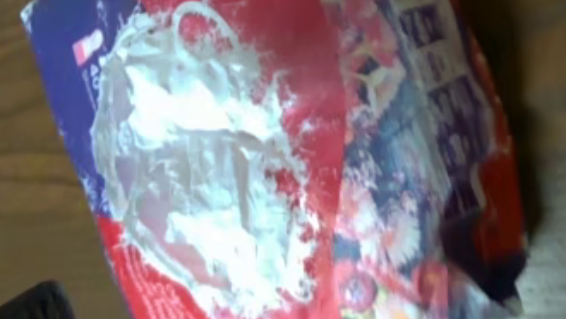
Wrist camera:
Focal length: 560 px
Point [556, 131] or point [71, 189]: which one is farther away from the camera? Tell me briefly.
Point [71, 189], I'd say.
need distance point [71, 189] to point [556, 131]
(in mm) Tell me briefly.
Around 208 mm, point to point.
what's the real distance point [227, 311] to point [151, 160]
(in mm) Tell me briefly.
Best guess: 45 mm.
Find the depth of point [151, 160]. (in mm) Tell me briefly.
Estimated at 147 mm.
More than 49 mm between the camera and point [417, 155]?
Yes
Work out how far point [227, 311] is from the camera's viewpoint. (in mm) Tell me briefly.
About 153 mm from the camera.
